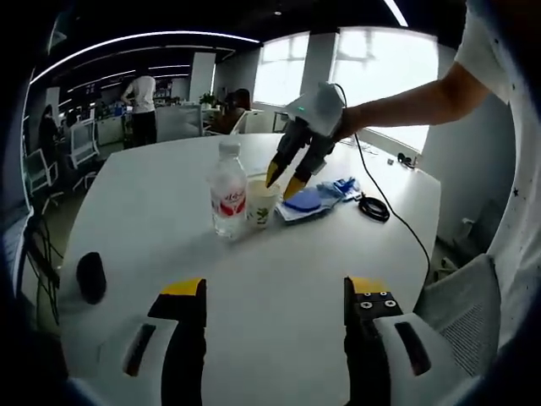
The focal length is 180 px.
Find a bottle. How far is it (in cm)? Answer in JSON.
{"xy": [228, 179], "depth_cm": 26.2}
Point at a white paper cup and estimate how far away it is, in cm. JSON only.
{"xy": [262, 198], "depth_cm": 32.6}
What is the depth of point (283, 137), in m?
0.31
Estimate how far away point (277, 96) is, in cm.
358.2
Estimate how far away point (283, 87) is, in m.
3.35
